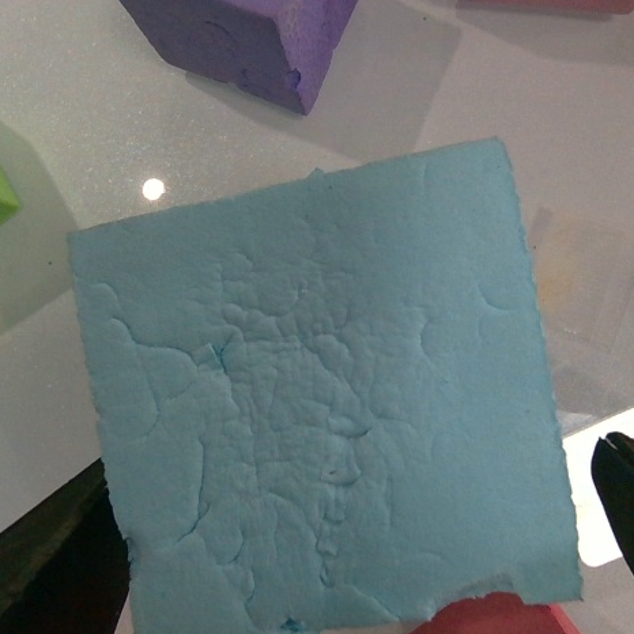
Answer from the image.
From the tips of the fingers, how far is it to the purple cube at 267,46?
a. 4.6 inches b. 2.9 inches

a

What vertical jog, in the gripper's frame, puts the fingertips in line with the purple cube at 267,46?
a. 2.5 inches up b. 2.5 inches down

a

